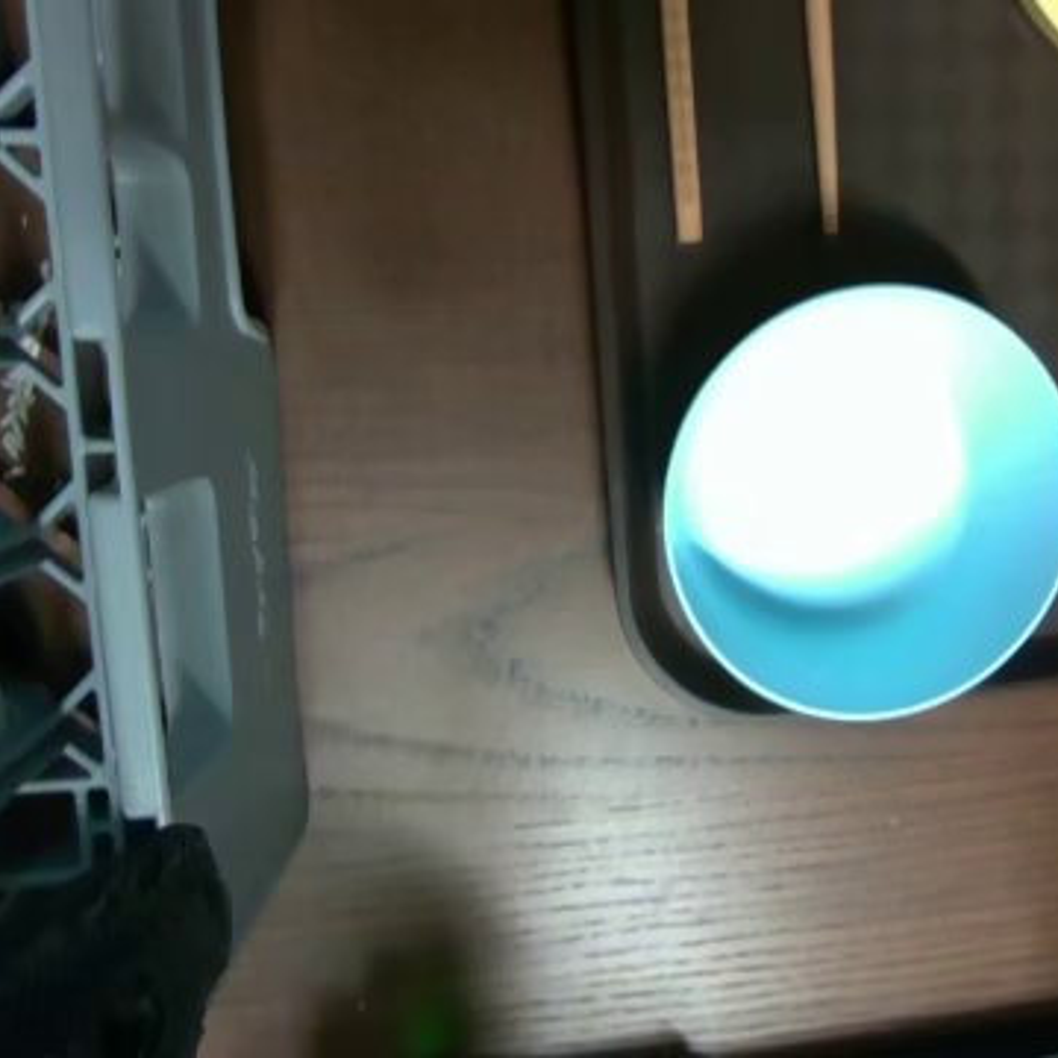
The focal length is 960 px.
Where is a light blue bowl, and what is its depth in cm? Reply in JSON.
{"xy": [862, 656], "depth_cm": 29.0}
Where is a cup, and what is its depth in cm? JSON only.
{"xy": [874, 459], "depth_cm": 30.1}
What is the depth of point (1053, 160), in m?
0.30
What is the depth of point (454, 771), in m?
0.30
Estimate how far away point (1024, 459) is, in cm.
27.8
